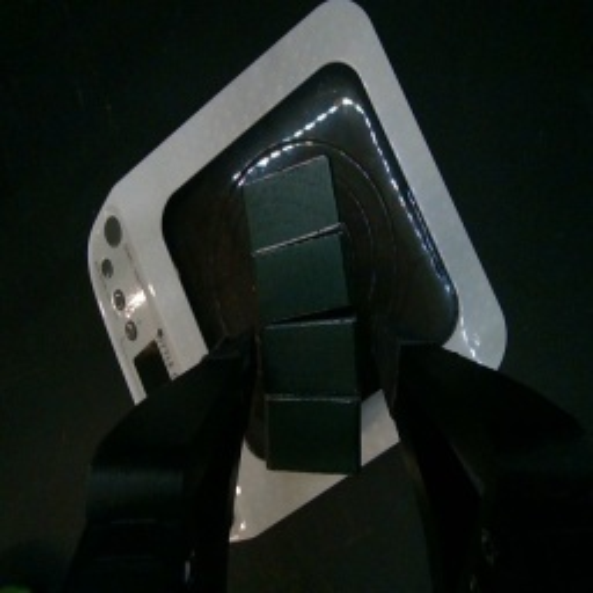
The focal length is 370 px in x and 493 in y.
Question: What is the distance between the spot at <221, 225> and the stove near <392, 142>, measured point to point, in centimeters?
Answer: 10.0 centimeters

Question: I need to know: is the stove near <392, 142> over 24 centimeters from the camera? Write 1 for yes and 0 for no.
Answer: 0

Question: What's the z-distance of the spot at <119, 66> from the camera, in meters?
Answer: 0.237 meters

